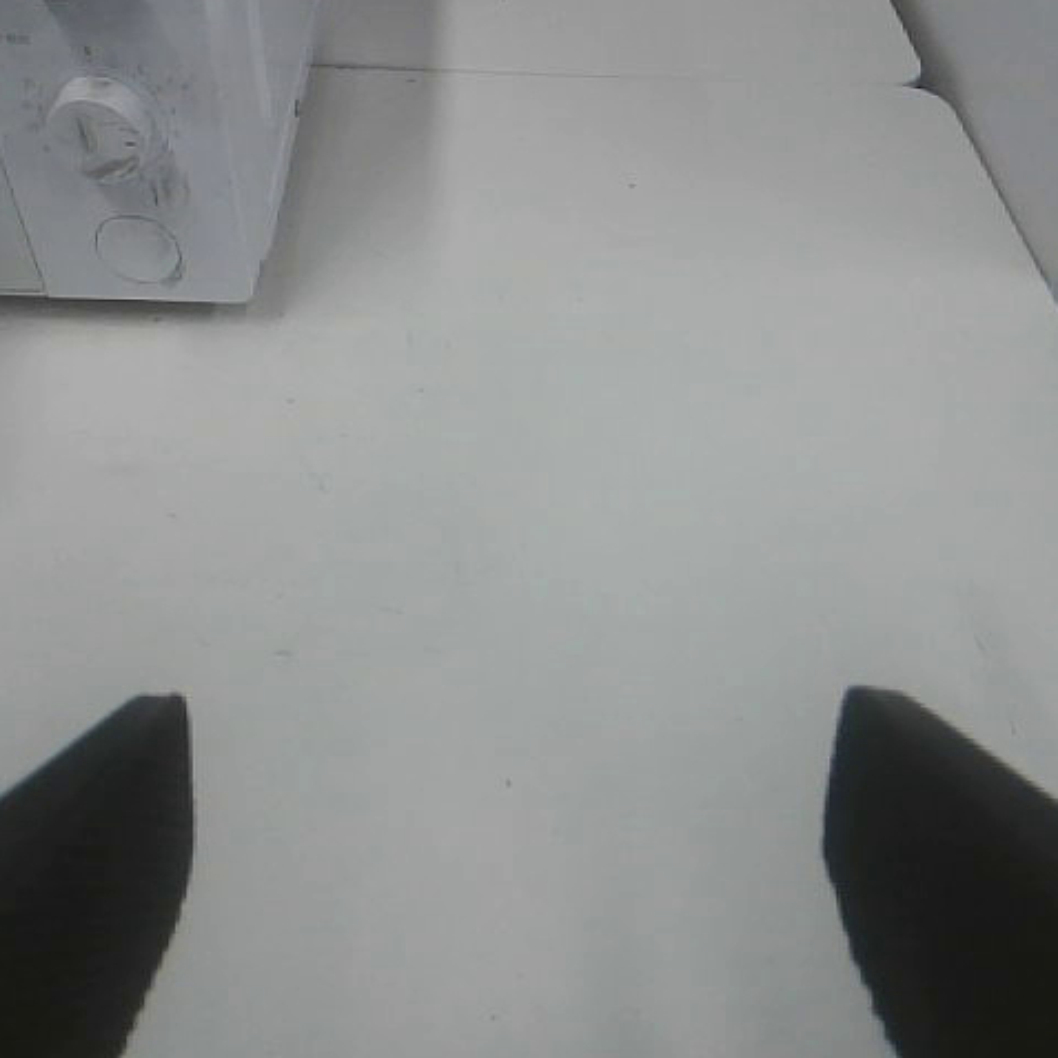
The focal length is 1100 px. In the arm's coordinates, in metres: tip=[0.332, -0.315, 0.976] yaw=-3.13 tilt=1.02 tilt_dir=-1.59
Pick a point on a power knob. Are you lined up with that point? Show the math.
Power knob: at (100, 120)
Going straight down, the gripper lands: below the image
Offset right in the image ≈ -0.141 m
Offset up in the image ≈ 0.320 m
Image right, in the arm's axes = (cos(yaw), sin(yaw)) = (cos(-3.13), sin(-3.13)) = (-1.000, -0.012)
Image up, in the arm's axes = (-sin(yaw), cos(yaw)) = (0.012, -1.000)
Move = offset right * image right + offset up * image up = -0.141 * (-1.000, -0.012) + 0.320 * (0.012, -1.000) = (0.145, -0.318) m
Target = tip + move = (0.332, -0.315) + (0.145, -0.318) = (0.477, -0.633) m
Distance to move = sqrt(0.145^2 + (-0.318)^2) = 0.349 m
Lined up (within 0.02 m)? 0.349 >= 0.02, so no
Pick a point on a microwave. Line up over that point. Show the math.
Microwave: at (7, 143)
Going straight down, the gripper lands: below the image
Offset right in the image ≈ -0.186 m
Offset up in the image ≈ 0.334 m
Image right, in the arm's axes = (cos(yaw), sin(yaw)) = (cos(-3.13), sin(-3.13)) = (-1.000, -0.012)
Image up, in the arm's axes = (-sin(yaw), cos(yaw)) = (0.012, -1.000)
Move = offset right * image right + offset up * image up = -0.186 * (-1.000, -0.012) + 0.334 * (0.012, -1.000) = (0.190, -0.332) m
Target = tip + move = (0.332, -0.315) + (0.190, -0.332) = (0.522, -0.647) m
Distance to move = sqrt(0.190^2 + (-0.332)^2) = 0.383 m
Already lined up (within 0.02 m)? 0.383 >= 0.02, so no
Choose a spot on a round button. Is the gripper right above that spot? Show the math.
Round button: at (140, 249)
Going straight down, the gripper lands: below the image
Offset right in the image ≈ -0.142 m
Offset up in the image ≈ 0.330 m
Image right, in the arm's axes = (cos(yaw), sin(yaw)) = (cos(-3.13), sin(-3.13)) = (-1.000, -0.012)
Image up, in the arm's axes = (-sin(yaw), cos(yaw)) = (0.012, -1.000)
Move = offset right * image right + offset up * image up = -0.142 * (-1.000, -0.012) + 0.330 * (0.012, -1.000) = (0.146, -0.328) m
Target = tip + move = (0.332, -0.315) + (0.146, -0.328) = (0.478, -0.643) m
Distance to move = sqrt(0.146^2 + (-0.328)^2) = 0.359 m
Lined up (within 0.02 m)? 0.359 >= 0.02, so no
